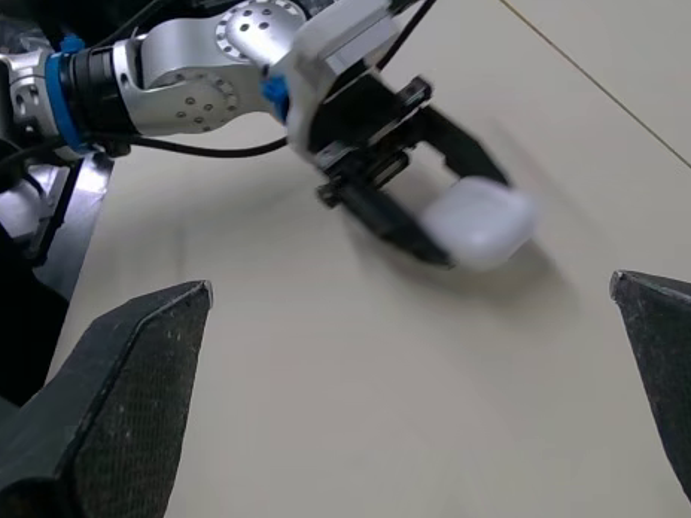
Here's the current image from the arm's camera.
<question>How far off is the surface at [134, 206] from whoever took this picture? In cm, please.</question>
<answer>That's 45.8 cm.</answer>
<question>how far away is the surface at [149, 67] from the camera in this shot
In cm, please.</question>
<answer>It's 34.3 cm away.</answer>
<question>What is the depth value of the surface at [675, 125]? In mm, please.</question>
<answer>358 mm, roughly.</answer>
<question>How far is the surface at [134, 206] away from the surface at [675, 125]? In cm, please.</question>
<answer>approx 40.1 cm</answer>
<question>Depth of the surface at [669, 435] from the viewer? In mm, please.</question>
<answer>85 mm from the camera.</answer>
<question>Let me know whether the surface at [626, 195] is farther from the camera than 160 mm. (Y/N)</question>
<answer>Y</answer>
